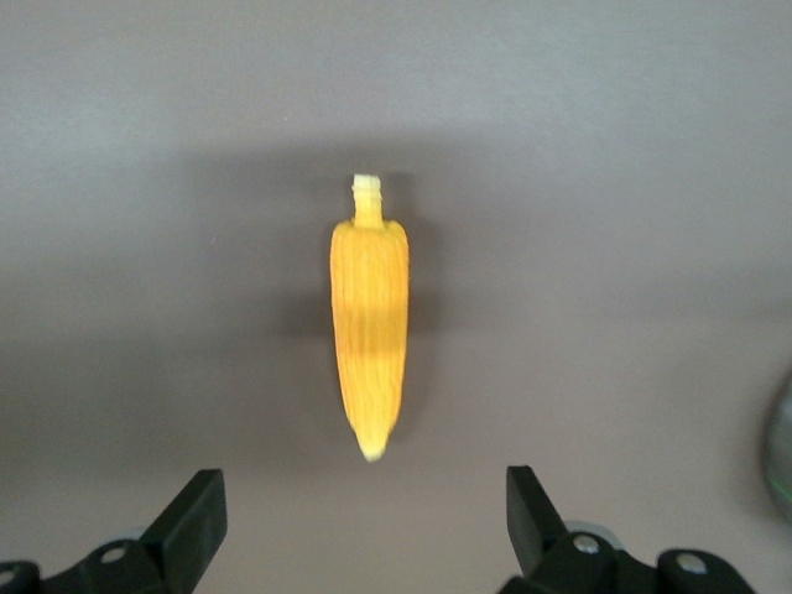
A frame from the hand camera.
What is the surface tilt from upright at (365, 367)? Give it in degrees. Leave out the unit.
85

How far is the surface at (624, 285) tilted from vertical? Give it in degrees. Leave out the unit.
90

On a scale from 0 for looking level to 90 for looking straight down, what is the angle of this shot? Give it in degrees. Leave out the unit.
70

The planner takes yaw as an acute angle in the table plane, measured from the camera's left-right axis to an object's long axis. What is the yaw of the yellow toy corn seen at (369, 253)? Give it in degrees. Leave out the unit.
90

